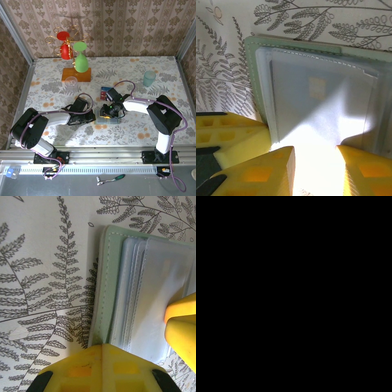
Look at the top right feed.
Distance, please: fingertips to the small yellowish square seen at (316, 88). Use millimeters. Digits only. 35
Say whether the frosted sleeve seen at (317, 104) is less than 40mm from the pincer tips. Yes
